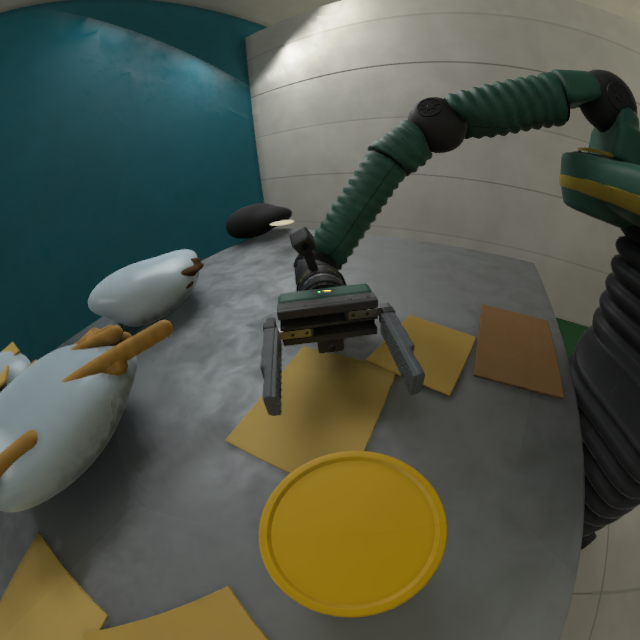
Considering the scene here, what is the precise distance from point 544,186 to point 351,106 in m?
1.036

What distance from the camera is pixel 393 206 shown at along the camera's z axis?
1327mm

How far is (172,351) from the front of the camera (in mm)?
415

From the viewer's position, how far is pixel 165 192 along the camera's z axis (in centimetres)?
112.8

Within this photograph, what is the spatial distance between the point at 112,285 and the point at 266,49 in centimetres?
174.9

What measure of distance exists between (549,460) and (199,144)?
1.750 metres

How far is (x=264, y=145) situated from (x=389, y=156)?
153.7 cm

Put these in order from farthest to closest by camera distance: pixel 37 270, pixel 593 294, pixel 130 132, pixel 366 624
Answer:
1. pixel 593 294
2. pixel 130 132
3. pixel 37 270
4. pixel 366 624

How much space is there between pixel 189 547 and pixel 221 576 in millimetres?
41

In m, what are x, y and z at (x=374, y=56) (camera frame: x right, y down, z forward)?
(0.272, -1.317, 0.896)

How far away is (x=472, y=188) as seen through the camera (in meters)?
1.057

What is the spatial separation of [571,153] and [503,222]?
3.308ft

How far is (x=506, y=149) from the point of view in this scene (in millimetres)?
864

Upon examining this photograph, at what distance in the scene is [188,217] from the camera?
1.293 m

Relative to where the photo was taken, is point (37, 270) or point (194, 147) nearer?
point (37, 270)

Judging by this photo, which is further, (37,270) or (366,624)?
(37,270)

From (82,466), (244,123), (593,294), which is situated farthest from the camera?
(244,123)

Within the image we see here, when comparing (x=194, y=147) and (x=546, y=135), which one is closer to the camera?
(x=546, y=135)

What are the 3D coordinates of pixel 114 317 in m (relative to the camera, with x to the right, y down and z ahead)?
(-0.399, -0.005, 0.427)

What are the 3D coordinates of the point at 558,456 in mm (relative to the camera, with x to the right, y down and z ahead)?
(257, 147, 188)

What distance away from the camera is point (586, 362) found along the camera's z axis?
259mm

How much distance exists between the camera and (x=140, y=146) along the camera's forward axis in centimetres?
91.8

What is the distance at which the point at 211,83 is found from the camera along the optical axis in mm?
1072
